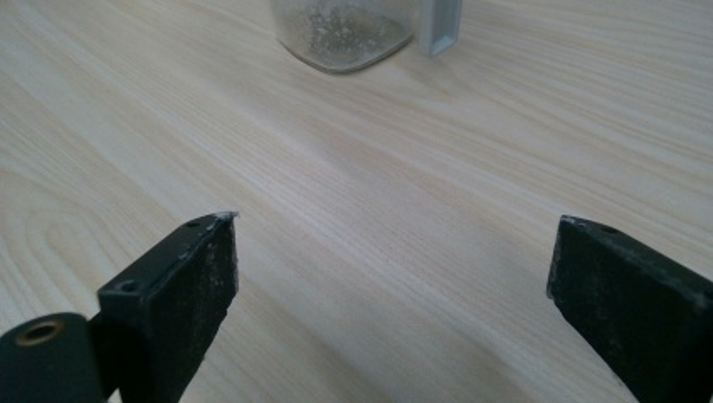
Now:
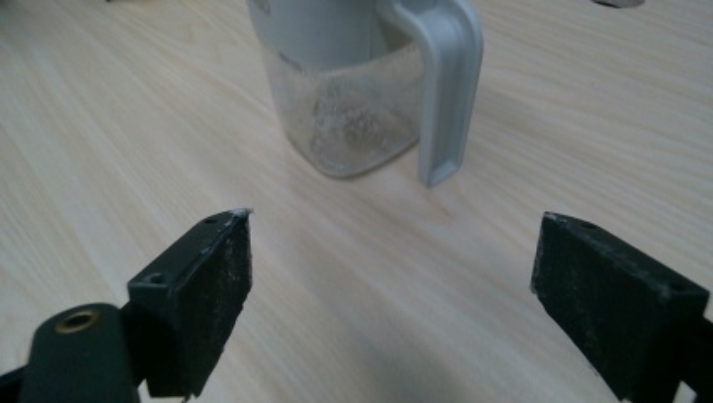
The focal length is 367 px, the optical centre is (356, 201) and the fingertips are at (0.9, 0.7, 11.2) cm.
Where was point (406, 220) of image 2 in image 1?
[410, 101]
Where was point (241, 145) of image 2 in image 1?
[240, 57]
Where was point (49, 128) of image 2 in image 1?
[39, 58]
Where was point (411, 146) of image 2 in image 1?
[406, 45]
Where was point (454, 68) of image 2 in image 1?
out of view
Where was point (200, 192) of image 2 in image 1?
[206, 96]
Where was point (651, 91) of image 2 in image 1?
out of view
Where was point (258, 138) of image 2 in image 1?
[255, 50]
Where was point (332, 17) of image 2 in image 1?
out of view
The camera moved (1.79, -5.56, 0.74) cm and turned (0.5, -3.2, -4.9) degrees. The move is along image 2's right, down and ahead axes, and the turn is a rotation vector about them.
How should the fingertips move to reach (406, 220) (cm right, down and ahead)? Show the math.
Match in image 1: (410, 101)
Lens distortion: small
Corrected for the turn = (410, 101) rotated by (-0.5, 3.2, 4.9) degrees = (439, 109)
Parallax in y = 109 − 220 = -111 px
Pixels from centre = 109 − 201 = -92 px
Depth = (focal length × move down − pixels from centre × move ahead) / parallax = (367 × (-5.56) − (-92) × 0.74) / (-111) = (-2040.52 − (-68.08)) / (-111) = -1972.44 / (-111) = 17.8 cm
Right of the camera = (x − centre x) × depth / focal length = (406 − 356) × 17.8 / 367 = 2.4 cm
Down from the camera = (y − centre y) × depth / focal length = (220 − 201) × 17.8 / 367 = 0.9 cm
Offset = (right, down, depth) − fingertips = (2.4, 0.9, 17.8) − (0.9, 0.7, 11.2) = (1.5, 0.2, 6.6) cm
Is that point where the fingertips would close? no
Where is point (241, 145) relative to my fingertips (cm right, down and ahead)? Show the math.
Match in image 1: (240, 57)
Lens distortion: small
Corrected for the turn = (240, 57) rotated by (-0.5, 3.2, 4.9) degrees = (275, 54)
Parallax in y = 54 − 145 = -91 px
Pixels from centre = 54 − 201 = -147 px
Depth = (focal length × move down − pixels from centre × move ahead) / parallax = (367 × (-5.56) − (-147) × 0.74) / (-91) = (-2040.52 − (-108.78)) / (-91) = -1931.74 / (-91) = 21.2 cm
Right of the camera = (x − centre x) × depth / focal length = (241 − 356) × 21.2 / 367 = -6.6 cm
Down from the camera = (y − centre y) × depth / focal length = (145 − 201) × 21.2 / 367 = -3.2 cm
Offset = (right, down, depth) − fingertips = (-6.6, -3.2, 21.2) − (0.9, 0.7, 11.2) = (-7.5, -3.9, 10.0) cm
Is that point where the fingertips would close? no
